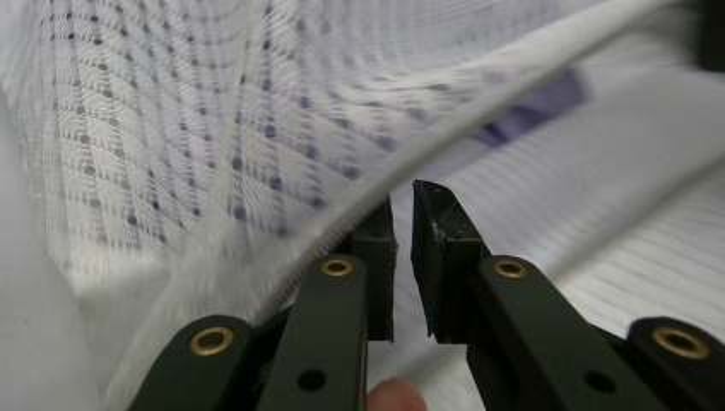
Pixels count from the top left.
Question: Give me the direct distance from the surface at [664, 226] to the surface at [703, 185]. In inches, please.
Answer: 1.4in

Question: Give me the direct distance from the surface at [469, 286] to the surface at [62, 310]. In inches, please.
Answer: 4.4in

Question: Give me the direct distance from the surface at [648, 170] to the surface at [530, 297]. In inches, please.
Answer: 6.0in

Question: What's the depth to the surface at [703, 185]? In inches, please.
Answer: 6.5in

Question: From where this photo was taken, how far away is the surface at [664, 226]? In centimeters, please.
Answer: 15.1cm

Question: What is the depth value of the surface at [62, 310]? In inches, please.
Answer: 4.1in

